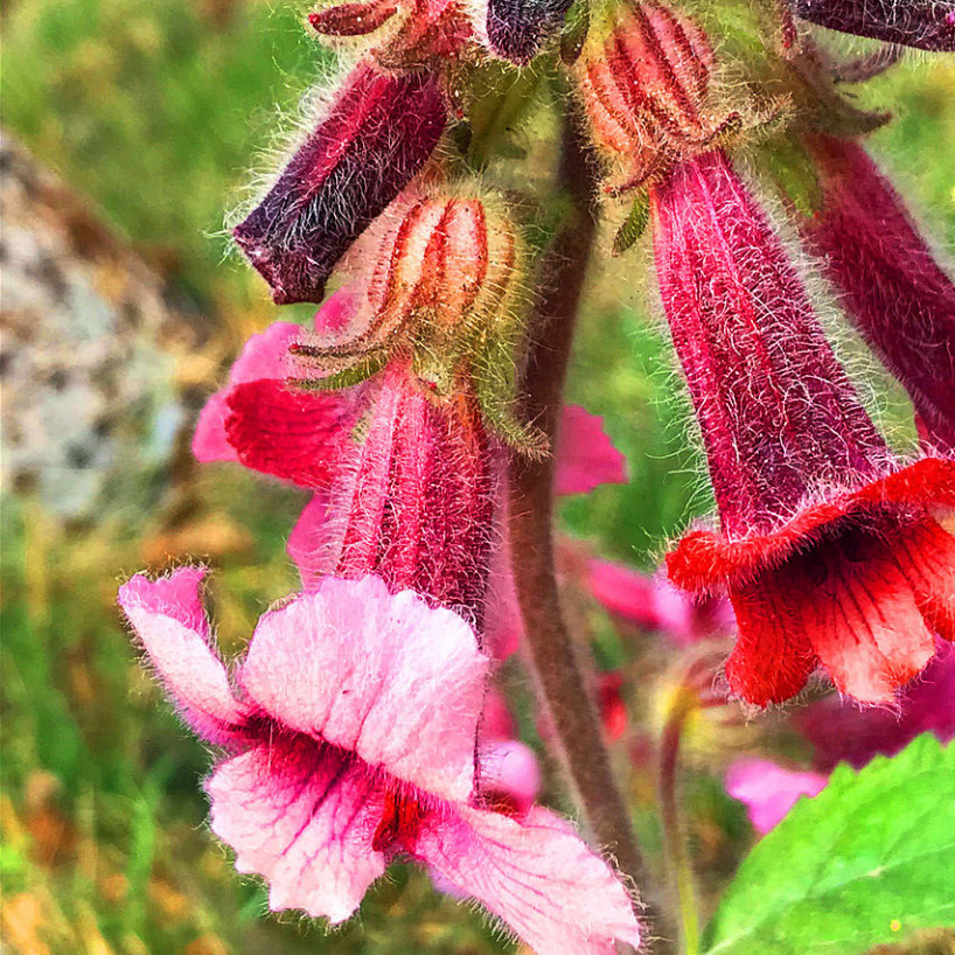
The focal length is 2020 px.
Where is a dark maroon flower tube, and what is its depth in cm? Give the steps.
Pixel: (803, 465)
Edge pixels: (682, 165), (892, 694)
Span in the image = √((892 - 682)² + (694 - 165)²) = 569 px
True span ≈ 3.9 cm
Depth = focal length × true span / span in the image = 2020 × 3.9 / 569 = 13.8 cm
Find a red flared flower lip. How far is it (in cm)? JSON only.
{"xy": [807, 523], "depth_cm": 13.0}
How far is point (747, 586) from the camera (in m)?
0.14
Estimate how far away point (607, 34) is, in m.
0.14
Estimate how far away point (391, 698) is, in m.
0.13
